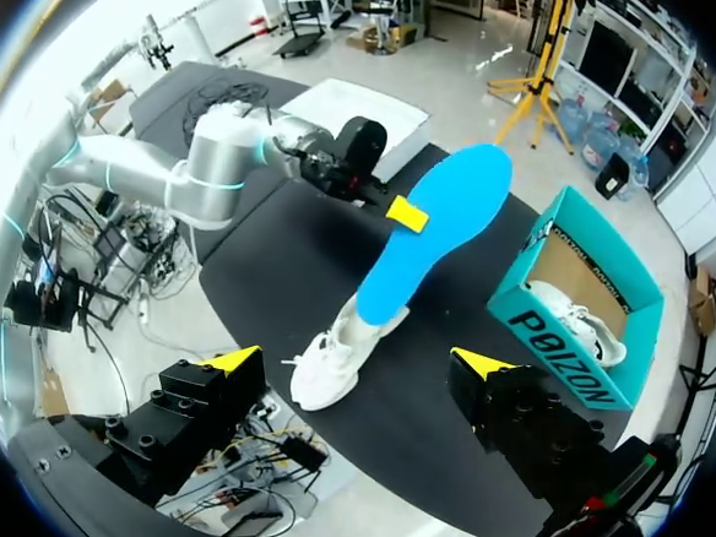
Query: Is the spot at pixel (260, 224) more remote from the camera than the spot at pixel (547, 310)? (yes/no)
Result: yes
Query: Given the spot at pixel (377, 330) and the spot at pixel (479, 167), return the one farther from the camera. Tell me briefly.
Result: the spot at pixel (377, 330)
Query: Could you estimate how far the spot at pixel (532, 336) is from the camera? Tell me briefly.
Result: 39.6 cm, roughly.
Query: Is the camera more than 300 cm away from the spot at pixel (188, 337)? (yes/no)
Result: no
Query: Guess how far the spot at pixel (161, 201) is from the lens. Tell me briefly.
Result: Depth: 31.7 cm.
